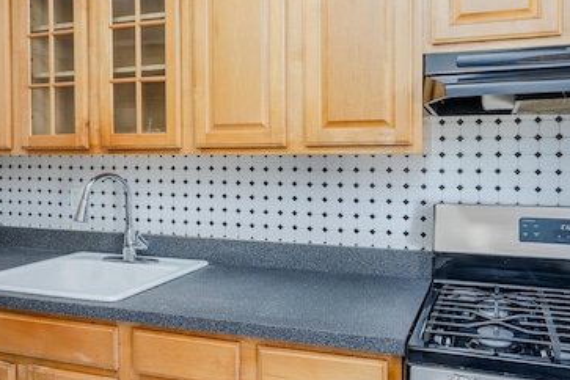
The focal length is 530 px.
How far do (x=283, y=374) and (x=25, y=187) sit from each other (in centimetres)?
172

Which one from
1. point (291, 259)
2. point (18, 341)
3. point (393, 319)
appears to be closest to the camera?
point (393, 319)

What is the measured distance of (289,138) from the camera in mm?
1712

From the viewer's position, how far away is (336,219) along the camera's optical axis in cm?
197

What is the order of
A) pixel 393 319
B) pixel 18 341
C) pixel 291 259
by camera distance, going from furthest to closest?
pixel 291 259 → pixel 18 341 → pixel 393 319

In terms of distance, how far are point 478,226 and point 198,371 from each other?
0.99 metres

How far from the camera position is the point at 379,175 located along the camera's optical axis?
192 centimetres

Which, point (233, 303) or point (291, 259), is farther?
point (291, 259)

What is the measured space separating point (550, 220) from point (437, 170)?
387 millimetres

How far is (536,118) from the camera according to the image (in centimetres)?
173

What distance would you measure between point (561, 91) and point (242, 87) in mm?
939

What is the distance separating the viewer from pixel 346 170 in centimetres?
196

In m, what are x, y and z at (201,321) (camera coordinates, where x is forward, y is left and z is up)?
(1.44, 0.22, -0.35)

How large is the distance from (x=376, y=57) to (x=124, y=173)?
1255mm

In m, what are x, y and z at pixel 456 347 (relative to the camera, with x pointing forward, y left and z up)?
(1.25, -0.40, -0.37)

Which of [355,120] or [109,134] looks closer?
[355,120]

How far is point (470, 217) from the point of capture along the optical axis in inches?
69.5

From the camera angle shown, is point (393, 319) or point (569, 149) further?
point (569, 149)

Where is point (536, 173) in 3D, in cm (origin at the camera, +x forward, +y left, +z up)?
(174, -83, 6)

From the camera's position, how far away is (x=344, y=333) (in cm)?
131

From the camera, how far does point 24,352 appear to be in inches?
65.9

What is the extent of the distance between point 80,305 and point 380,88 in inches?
43.4

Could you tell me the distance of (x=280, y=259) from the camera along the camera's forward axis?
80.4 inches
